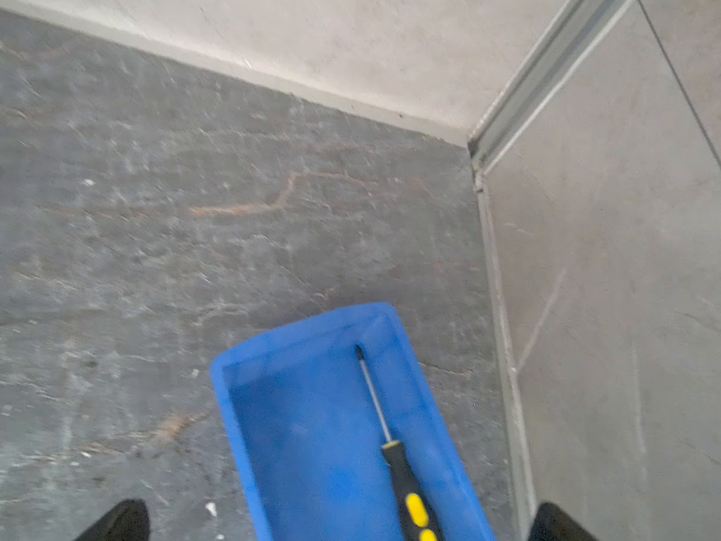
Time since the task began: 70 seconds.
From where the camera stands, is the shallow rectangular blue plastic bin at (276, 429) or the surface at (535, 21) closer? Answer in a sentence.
The shallow rectangular blue plastic bin at (276, 429) is the nearer one.
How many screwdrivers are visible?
There is one screwdriver.
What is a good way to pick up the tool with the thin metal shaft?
Grip it by its thick handle and keep the pointed tip facing away from people.
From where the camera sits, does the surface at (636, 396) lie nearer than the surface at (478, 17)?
Yep.
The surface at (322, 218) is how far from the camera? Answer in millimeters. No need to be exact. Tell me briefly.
Somewhere near 375 millimeters.
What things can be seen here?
A blue plastic bin, a screwdriver with a black and yellow handle, a grey floor, and pale walls are in view.
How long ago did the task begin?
The task began 70 seconds ago.
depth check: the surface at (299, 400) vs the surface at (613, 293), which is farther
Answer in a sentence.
The farther one is the surface at (613, 293).
